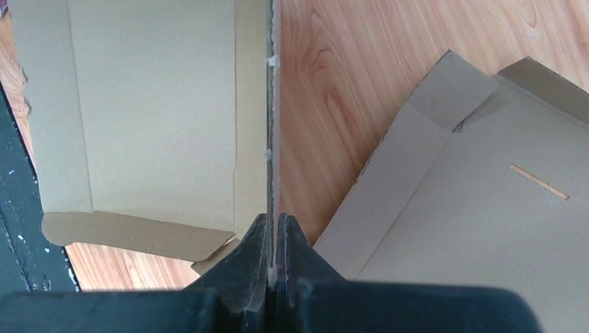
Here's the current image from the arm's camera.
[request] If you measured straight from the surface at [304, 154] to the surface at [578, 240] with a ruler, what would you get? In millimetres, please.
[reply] 269
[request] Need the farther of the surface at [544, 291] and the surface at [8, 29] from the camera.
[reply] surface at [8, 29]
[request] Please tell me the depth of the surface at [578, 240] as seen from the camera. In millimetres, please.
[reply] 361
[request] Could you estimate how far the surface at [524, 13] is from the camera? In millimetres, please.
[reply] 362
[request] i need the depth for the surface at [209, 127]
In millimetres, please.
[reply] 363
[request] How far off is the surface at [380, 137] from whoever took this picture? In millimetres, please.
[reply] 383
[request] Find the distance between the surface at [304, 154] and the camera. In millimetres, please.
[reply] 394
